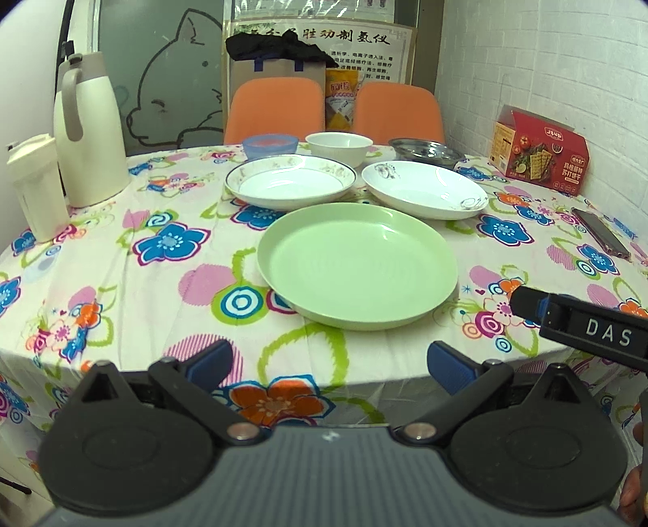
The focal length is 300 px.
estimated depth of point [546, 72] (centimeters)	57
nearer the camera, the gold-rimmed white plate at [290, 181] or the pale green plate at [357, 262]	pale green plate
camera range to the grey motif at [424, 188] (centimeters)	45
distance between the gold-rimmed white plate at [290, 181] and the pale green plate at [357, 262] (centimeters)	21
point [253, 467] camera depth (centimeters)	5
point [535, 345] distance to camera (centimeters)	21
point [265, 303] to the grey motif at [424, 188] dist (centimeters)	33
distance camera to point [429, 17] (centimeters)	107
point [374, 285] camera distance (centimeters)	26
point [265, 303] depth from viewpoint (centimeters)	23
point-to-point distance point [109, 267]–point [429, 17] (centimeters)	168
